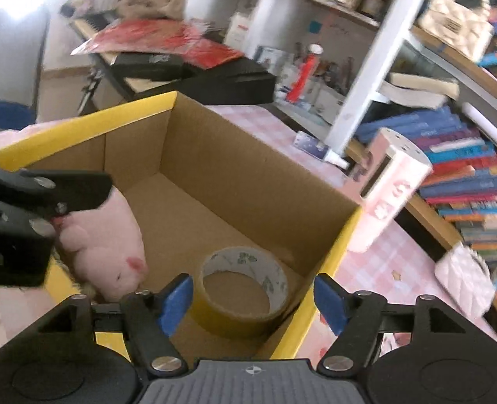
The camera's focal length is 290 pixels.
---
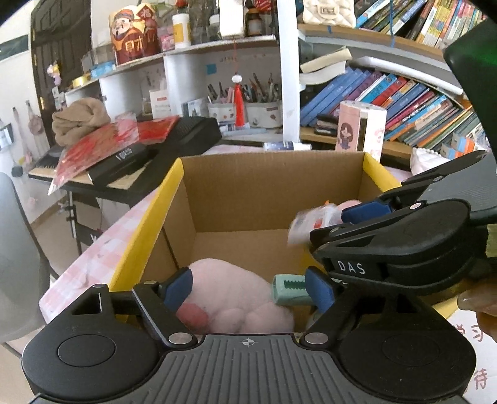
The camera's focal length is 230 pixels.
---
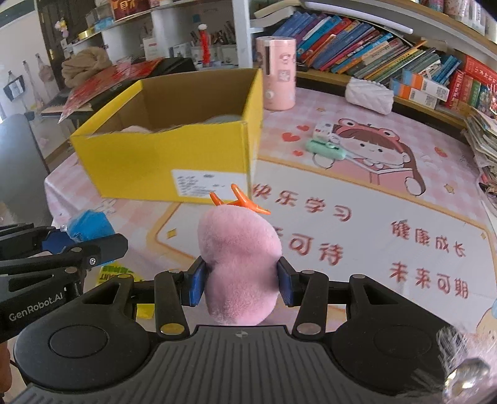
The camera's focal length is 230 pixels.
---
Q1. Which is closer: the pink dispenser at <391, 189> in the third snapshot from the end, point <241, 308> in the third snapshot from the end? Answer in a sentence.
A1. Of the two, the pink dispenser at <391, 189> in the third snapshot from the end and point <241, 308> in the third snapshot from the end, the one nearest the camera is point <241, 308> in the third snapshot from the end.

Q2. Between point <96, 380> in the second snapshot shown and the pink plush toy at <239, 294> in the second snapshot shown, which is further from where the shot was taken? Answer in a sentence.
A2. Of the pink plush toy at <239, 294> in the second snapshot shown and point <96, 380> in the second snapshot shown, the one with the larger depth is the pink plush toy at <239, 294> in the second snapshot shown.

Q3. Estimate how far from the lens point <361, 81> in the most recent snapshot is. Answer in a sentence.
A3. In camera coordinates, point <361, 81> in the most recent snapshot has a depth of 0.470 metres.

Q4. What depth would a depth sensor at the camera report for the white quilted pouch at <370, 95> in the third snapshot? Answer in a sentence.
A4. Relative to the camera, the white quilted pouch at <370, 95> in the third snapshot sits at a depth of 0.442 metres.

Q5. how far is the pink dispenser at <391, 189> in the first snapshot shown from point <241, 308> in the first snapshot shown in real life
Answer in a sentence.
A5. distance from point <241, 308> in the first snapshot shown to the pink dispenser at <391, 189> in the first snapshot shown is roughly 0.219 metres

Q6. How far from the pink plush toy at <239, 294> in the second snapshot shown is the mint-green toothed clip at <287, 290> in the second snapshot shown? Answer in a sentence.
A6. The distance of the mint-green toothed clip at <287, 290> in the second snapshot shown from the pink plush toy at <239, 294> in the second snapshot shown is about 0.037 metres.

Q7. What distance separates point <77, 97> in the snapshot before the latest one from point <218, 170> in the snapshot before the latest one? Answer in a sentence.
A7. The 3D distance between point <77, 97> in the snapshot before the latest one and point <218, 170> in the snapshot before the latest one comes to 1.218 metres.

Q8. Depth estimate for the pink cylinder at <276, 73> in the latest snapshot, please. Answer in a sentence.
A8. From the lens, the pink cylinder at <276, 73> in the latest snapshot is about 0.412 metres away.

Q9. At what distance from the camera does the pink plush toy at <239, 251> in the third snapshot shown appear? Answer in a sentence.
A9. Relative to the camera, the pink plush toy at <239, 251> in the third snapshot shown sits at a depth of 0.120 metres.

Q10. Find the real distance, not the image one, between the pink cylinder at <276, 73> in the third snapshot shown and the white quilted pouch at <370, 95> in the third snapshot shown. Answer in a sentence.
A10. Measured in 3D, the distance from the pink cylinder at <276, 73> in the third snapshot shown to the white quilted pouch at <370, 95> in the third snapshot shown is 0.236 metres.

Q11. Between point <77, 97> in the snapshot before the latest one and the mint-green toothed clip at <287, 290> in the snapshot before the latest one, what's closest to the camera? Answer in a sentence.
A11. When point <77, 97> in the snapshot before the latest one and the mint-green toothed clip at <287, 290> in the snapshot before the latest one are compared by distance to the camera, the closer is the mint-green toothed clip at <287, 290> in the snapshot before the latest one.

